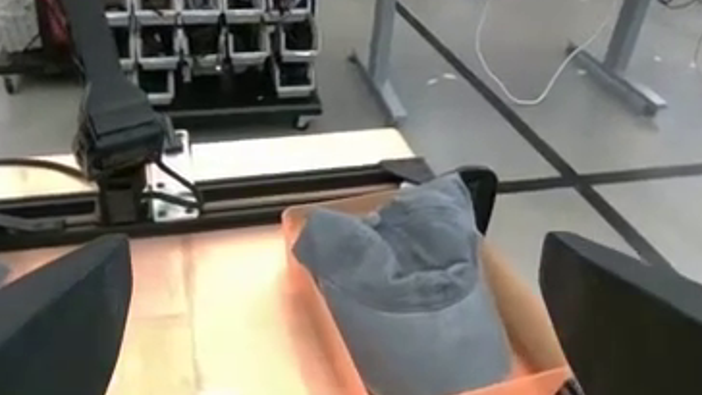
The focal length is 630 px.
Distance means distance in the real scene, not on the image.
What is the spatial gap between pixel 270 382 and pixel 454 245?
201 mm

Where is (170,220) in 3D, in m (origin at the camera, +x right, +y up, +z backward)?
(-0.206, -0.026, -0.690)

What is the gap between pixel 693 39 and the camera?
3.71m

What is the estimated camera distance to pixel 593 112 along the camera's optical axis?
2930 mm

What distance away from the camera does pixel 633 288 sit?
8.8 cm

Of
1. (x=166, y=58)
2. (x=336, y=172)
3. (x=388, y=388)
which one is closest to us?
(x=388, y=388)

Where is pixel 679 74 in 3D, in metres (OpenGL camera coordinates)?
(1.653, 0.634, -3.325)

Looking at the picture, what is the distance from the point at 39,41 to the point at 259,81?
3.462 ft

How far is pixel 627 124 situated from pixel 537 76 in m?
0.51

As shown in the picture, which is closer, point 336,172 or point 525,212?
point 336,172

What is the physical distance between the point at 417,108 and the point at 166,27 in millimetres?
1163

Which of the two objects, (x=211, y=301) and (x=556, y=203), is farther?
(x=556, y=203)

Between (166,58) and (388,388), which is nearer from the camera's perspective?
(388,388)

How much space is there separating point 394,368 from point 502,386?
0.275 ft

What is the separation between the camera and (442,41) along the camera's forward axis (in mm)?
3445

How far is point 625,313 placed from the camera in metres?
0.09

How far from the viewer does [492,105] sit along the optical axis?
289.0 cm

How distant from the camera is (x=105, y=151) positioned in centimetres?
60.4

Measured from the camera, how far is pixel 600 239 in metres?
2.18

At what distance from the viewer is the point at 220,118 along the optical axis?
7.713 feet

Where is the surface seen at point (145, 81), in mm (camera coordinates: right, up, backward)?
(-785, 440, -2269)

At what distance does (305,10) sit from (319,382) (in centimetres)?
192.3

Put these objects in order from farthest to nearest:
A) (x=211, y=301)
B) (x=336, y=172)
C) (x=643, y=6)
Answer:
(x=643, y=6), (x=336, y=172), (x=211, y=301)
